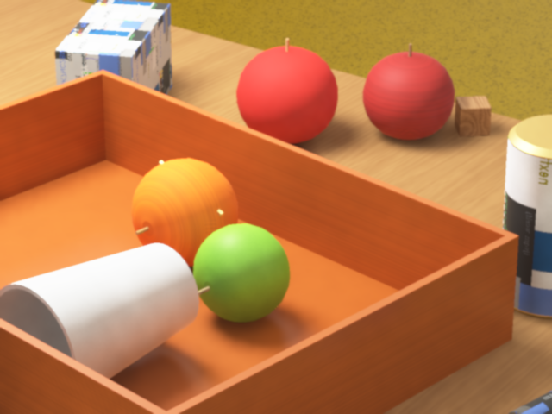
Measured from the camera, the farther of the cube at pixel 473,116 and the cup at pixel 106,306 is the cube.
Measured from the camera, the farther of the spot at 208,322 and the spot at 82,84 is the spot at 82,84.
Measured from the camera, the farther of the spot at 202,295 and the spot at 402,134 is the spot at 402,134.
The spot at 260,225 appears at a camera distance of 1.33 meters.
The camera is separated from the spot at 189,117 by 1.35 meters.
